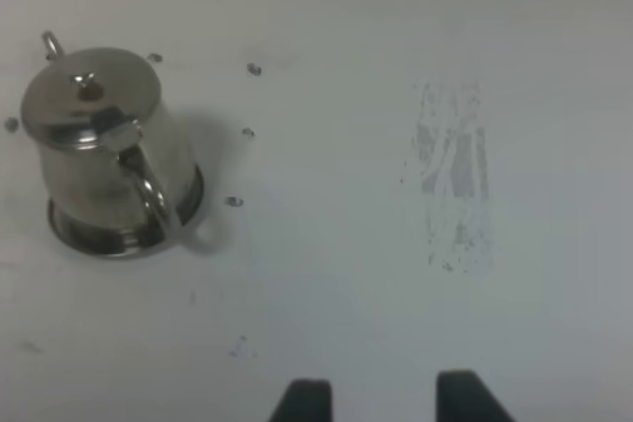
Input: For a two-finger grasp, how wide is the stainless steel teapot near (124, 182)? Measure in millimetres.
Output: 70
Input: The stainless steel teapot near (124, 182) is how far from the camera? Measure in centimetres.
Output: 41.1
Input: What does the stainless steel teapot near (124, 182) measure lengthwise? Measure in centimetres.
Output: 11.8
